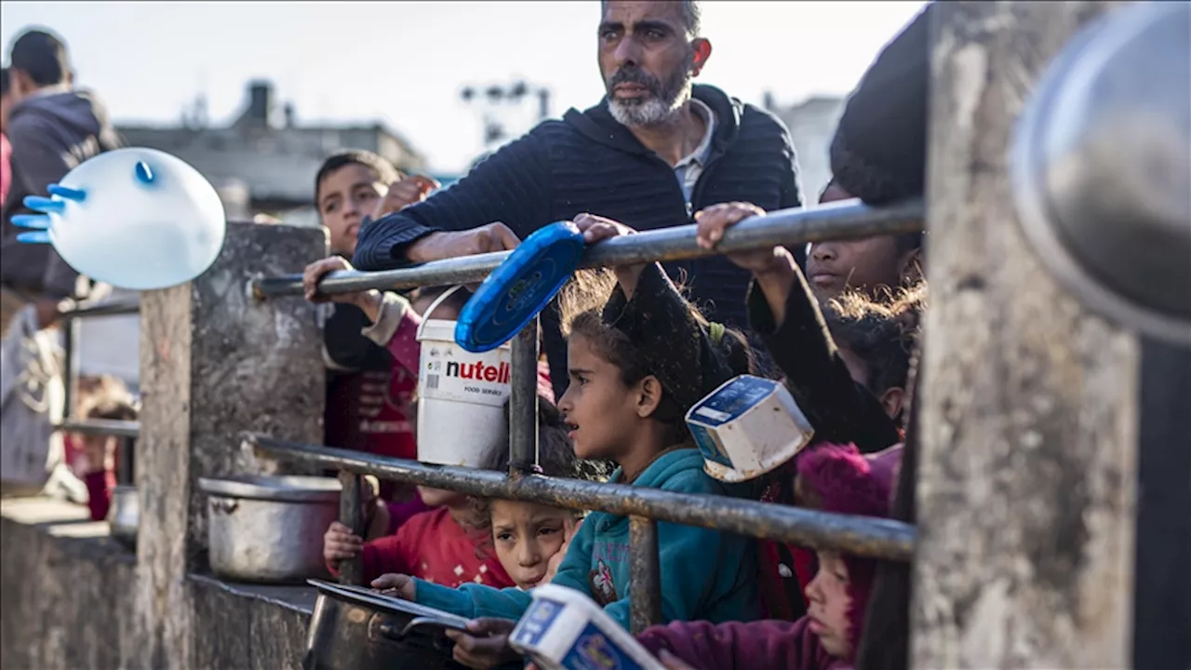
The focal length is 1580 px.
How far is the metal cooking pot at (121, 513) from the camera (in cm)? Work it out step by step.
Endpoints: (132, 485), (124, 544)
Actual span ≈ 20.0 cm
Span in the image = √((132 - 124)² + (544 - 485)²) = 60 px
Depth = focal length · actual span / span in the image = 1580 · 20.0 / 60 = 526.7 cm
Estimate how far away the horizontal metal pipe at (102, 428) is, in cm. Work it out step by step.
Endpoints: (54, 425), (139, 430)
Actual span ≈ 32.2 cm
Span in the image = √((139 - 54)² + (430 - 425)²) = 85 px
Depth = focal length · actual span / span in the image = 1580 · 32.2 / 85 = 598.5 cm
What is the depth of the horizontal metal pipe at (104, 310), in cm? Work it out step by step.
Endpoints: (58, 315), (139, 305)
Actual span ≈ 32.4 cm
Span in the image = √((139 - 58)² + (315 - 305)²) = 82 px
Depth = focal length · actual span / span in the image = 1580 · 32.4 / 82 = 624.3 cm
